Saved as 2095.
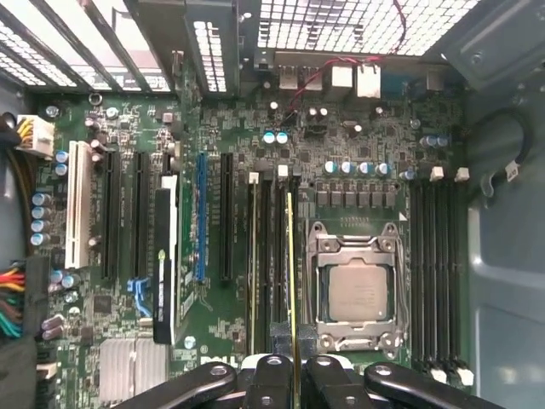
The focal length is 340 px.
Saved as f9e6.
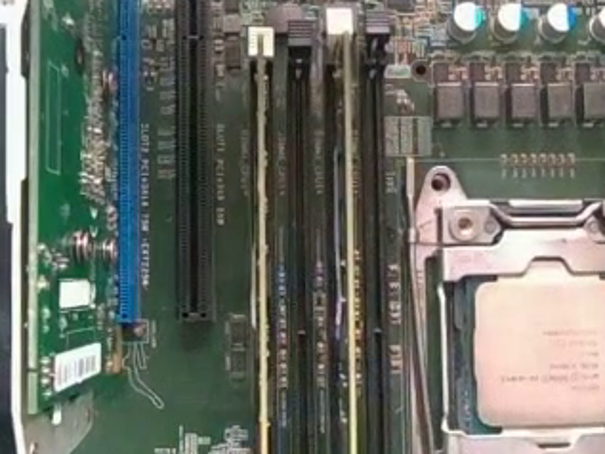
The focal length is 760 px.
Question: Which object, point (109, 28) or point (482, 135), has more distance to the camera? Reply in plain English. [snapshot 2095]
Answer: Probably point (482, 135).

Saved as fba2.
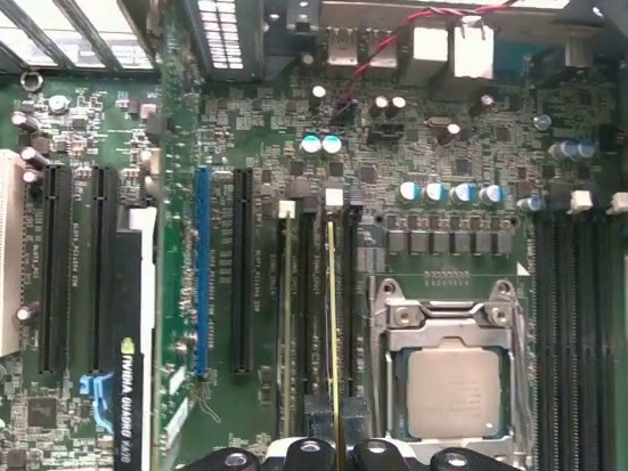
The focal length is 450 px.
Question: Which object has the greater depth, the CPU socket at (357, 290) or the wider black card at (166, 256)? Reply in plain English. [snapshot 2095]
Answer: I think the CPU socket.

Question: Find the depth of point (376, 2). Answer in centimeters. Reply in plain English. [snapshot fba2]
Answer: The depth is 18.3 cm.

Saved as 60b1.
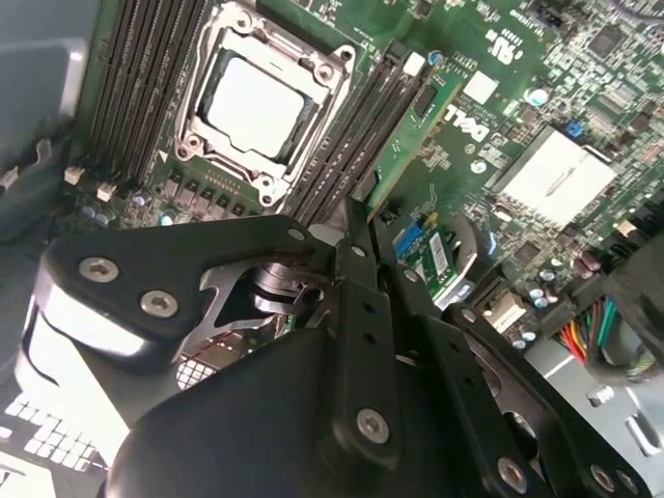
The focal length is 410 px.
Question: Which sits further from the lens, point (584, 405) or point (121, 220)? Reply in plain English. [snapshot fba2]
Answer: It would be point (584, 405).

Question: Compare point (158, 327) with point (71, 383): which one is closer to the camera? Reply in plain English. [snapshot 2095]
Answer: Point (158, 327) is closer.

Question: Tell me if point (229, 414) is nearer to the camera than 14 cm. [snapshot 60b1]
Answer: Yep.

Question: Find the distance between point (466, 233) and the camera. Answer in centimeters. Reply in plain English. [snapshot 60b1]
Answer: 20.0 cm, roughly.

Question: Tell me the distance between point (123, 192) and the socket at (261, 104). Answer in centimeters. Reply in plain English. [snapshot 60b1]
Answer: Around 10.3 cm, point to point.

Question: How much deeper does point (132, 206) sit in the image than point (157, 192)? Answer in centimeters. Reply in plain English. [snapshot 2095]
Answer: Point (132, 206) sits 6.1 cm further back.

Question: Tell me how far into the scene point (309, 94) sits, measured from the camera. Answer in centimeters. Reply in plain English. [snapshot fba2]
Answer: Close to 21.4 cm.

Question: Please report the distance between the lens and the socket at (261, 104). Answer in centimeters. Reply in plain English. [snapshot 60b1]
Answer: Its depth is about 21.6 cm.

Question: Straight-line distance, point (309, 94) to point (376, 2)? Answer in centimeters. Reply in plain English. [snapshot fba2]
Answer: Best guess: 4.9 cm.

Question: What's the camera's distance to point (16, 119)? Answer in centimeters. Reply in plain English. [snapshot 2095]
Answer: About 22.5 cm from the camera.

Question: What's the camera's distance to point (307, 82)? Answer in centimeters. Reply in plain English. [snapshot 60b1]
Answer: Around 20.9 cm.

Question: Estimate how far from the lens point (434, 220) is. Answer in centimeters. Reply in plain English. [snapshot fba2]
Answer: I'd estimate 21.5 cm.

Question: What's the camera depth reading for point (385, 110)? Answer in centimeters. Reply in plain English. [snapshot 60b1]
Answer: Looks like 21.5 cm.

